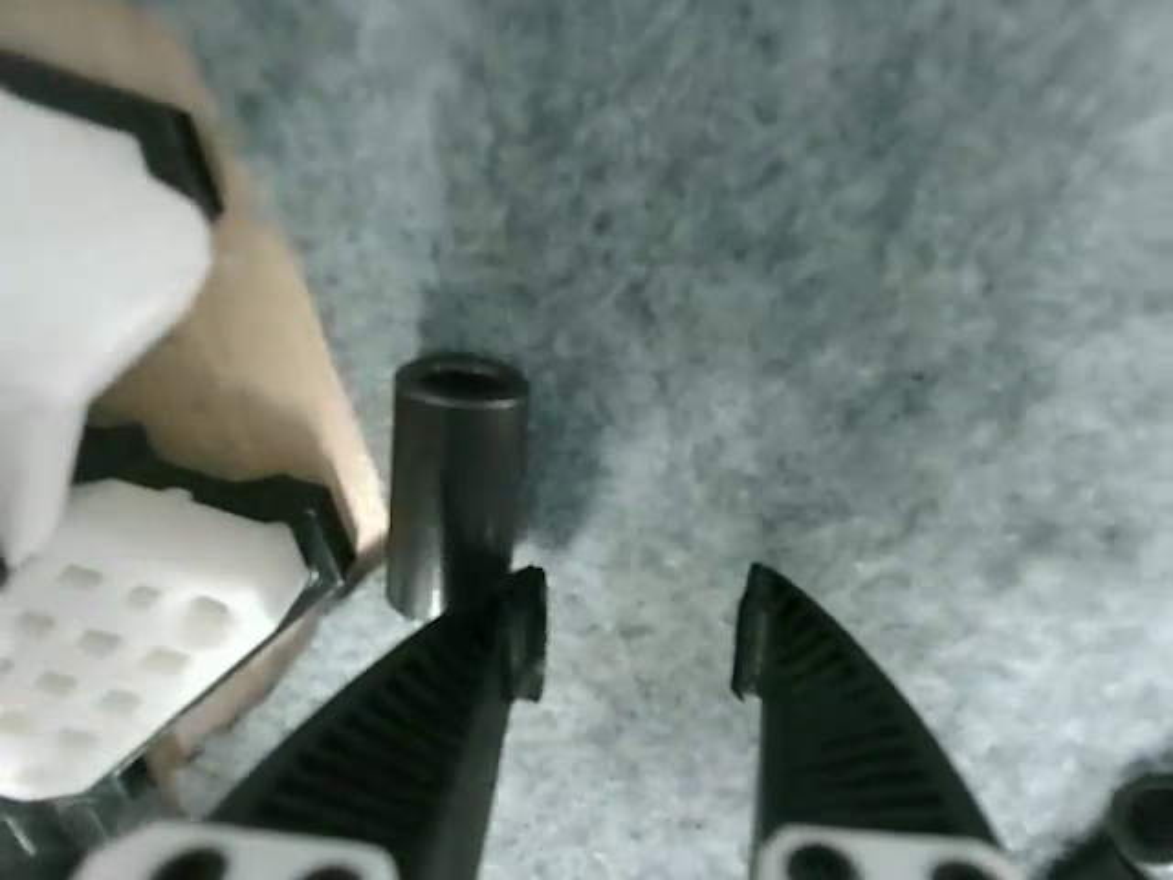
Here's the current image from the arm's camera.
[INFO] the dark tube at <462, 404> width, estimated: 17 mm.
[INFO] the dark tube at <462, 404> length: 35 mm.
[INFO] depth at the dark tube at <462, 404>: 104 mm.
